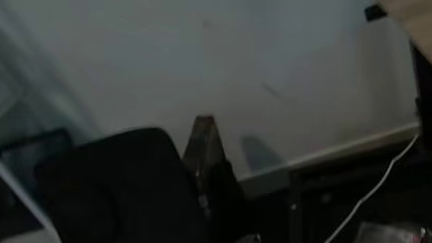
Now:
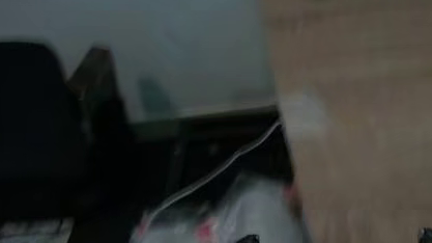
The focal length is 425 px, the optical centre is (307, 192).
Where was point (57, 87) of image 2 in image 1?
[173, 168]
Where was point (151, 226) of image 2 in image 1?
out of view
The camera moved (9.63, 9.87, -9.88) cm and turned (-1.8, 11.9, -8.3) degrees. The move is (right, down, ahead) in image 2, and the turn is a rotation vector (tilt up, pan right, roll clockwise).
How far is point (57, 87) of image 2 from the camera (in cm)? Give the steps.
Same point in image 1: (173, 168)
Lens distortion: small
Without the rotation = (173, 168) rotated by (1.8, -11.9, 8.3) degrees = (74, 124)
Disparity in y = 124 - 87 = 37 px
Pixels from centre = 124 - 192 = -68 px
Depth = (focal length * move down - pixels from centre * move ahead) / disparity = (425 * 9.87 - (-68) * (-9.88)) / 37 = (4194.75 - 671.84) / 37 = 3522.91 / 37 = 95.2 cm
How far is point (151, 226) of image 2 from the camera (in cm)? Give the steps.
Same point in image 1: out of view, so can't triangulate
Depth by eye ~ 89.6 cm
